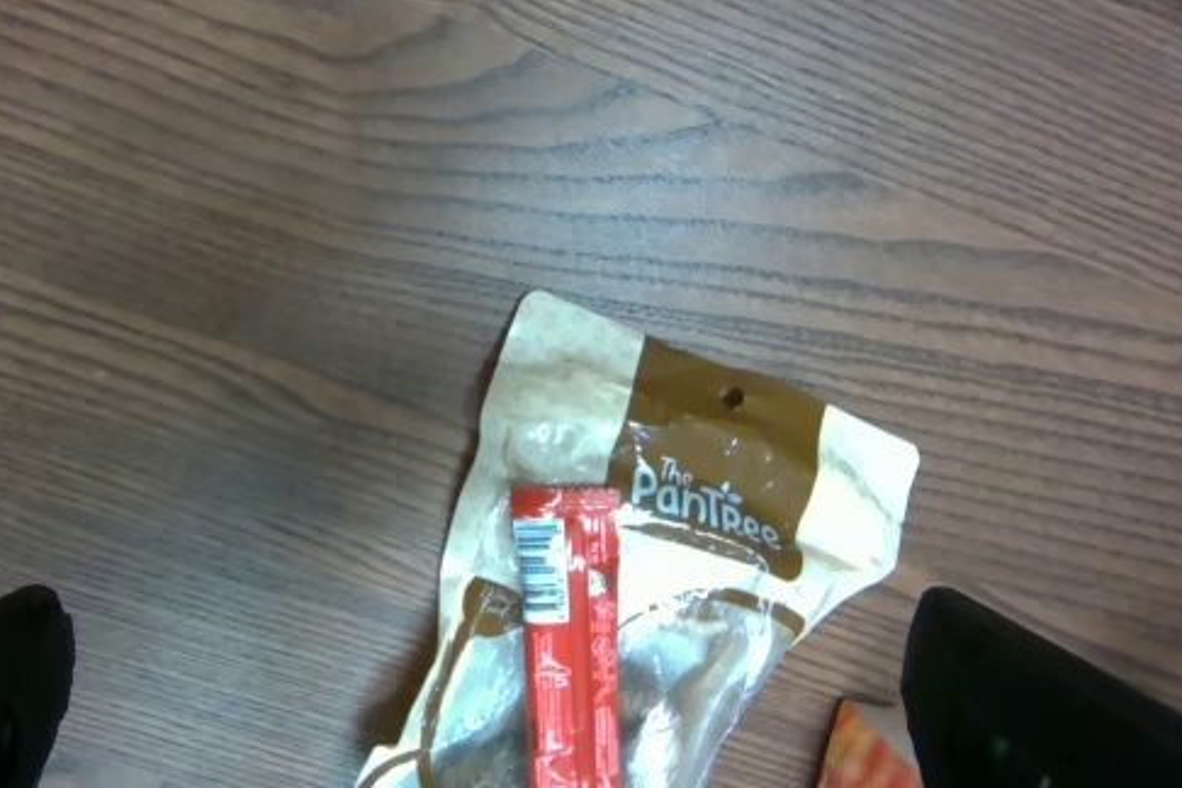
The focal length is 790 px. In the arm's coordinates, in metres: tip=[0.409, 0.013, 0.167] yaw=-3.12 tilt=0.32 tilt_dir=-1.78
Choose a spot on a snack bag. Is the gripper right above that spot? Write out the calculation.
Snack bag: pixel (762, 482)
Spot straight below the gripper: (436, 382)
Gap right in the picture ≈ 0.105 m
Gap up in the picture ≈ -0.029 m
Picture right, in the arm's axes = (cos(yaw), sin(yaw)) = (cos(-3.12), sin(-3.12)) = (-1.000, -0.022)
Picture up, in the arm's axes = (-sin(yaw), cos(yaw)) = (0.022, -1.000)
Move = gap right × picture right + gap up × picture up = 0.105 × (-1.000, -0.022) + (-0.029) × (0.022, -1.000) = (-0.106, 0.027) m
Goal = tip + move = (0.409, 0.013) + (-0.106, 0.027) = (0.303, 0.040) m
Length of the move = √((-0.106)² + 0.027²) = 0.109 m
Lined up (within 0.02 m)? 0.109 ≥ 0.02, so no
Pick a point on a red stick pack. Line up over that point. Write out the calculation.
Red stick pack: pixel (563, 516)
Spot straight below the gripper: (436, 382)
Gap right in the picture ≈ 0.038 m
Gap up in the picture ≈ -0.037 m
Picture right, in the arm's axes = (cos(yaw), sin(yaw)) = (cos(-3.12), sin(-3.12)) = (-1.000, -0.022)
Picture up, in the arm's axes = (-sin(yaw), cos(yaw)) = (0.022, -1.000)
Move = gap right × picture right + gap up × picture up = 0.038 × (-1.000, -0.022) + (-0.037) × (0.022, -1.000) = (-0.039, 0.036) m
Goal = tip + move = (0.409, 0.013) + (-0.039, 0.036) = (0.370, 0.049) m
Length of the move = √((-0.039)² + 0.036²) = 0.053 m
Already lined up (within 0.02 m)? 0.053 ≥ 0.02, so no
